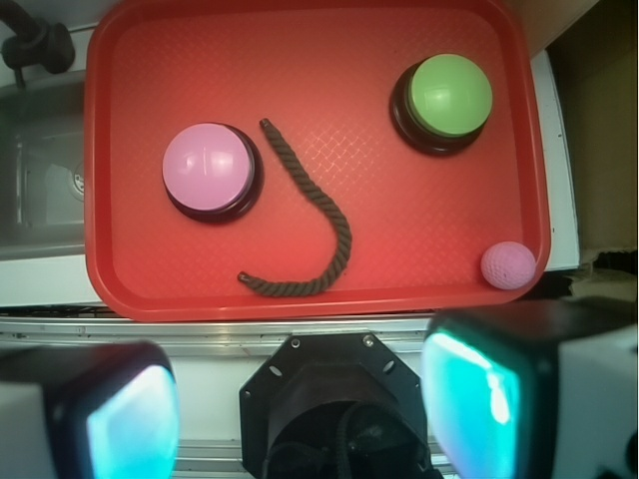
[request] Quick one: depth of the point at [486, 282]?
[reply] Around 0.294 m.
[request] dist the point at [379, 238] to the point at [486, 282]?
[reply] Around 0.106 m.
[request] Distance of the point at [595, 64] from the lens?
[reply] Around 0.265 m.
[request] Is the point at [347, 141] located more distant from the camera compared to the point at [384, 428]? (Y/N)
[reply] Y.
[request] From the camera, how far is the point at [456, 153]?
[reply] Around 0.302 m.
